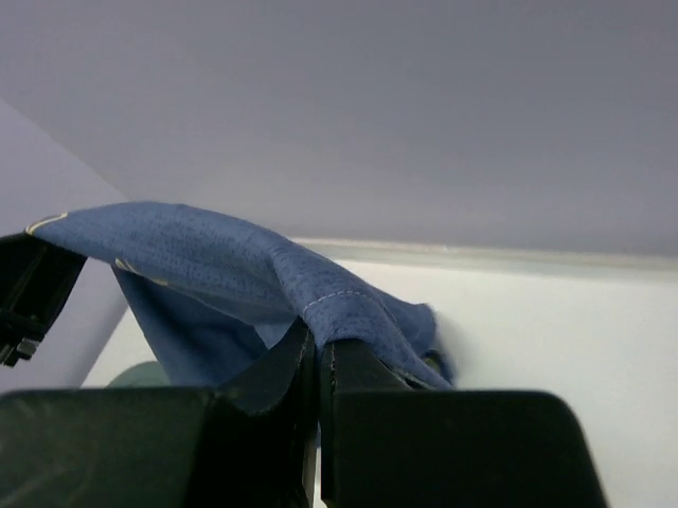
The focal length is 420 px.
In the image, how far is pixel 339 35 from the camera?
360mm

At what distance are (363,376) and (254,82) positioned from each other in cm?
42.2

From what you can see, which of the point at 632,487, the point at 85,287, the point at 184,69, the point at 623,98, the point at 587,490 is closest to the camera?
the point at 587,490

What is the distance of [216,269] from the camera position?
159 mm

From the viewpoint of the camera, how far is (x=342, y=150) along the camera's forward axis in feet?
1.597

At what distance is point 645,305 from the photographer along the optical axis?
0.463 meters

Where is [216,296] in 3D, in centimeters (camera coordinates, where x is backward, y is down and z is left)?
(-17.3, 1.6, 5.1)

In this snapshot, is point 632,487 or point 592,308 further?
point 592,308

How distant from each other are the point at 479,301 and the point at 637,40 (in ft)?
1.082

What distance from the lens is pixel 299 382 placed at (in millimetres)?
79

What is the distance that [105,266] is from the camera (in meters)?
0.826

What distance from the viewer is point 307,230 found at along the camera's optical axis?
0.680 meters

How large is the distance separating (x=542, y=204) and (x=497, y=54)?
7.54 inches

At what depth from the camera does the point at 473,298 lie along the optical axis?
1.798 ft

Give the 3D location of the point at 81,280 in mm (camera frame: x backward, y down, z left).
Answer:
(-787, 45, 493)

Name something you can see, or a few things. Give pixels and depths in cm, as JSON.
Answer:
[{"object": "cloth", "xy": [213, 265], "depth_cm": 15.9}]

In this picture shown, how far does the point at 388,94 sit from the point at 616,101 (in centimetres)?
19.0

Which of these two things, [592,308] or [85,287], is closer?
[592,308]
